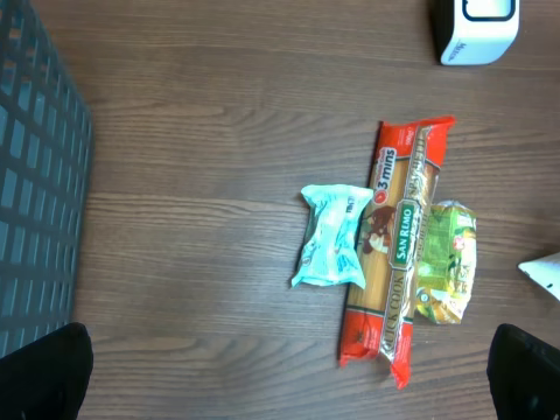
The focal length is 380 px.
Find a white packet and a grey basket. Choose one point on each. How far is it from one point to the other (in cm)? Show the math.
White packet: pixel (330, 264), depth ≈ 42.1 cm
Grey basket: pixel (0, 114), depth ≈ 25.4 cm
Offset across the image ≈ 27.3 cm
Depth offset = 42.1 − 25.4 = 16.7 cm
Straight-line distance = √(offset across the image² + depth offset²) = √(27.3² + 16.7²) = 32.0 cm
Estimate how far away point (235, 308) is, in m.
0.43
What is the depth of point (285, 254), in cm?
45.3
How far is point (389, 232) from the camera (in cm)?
42.5
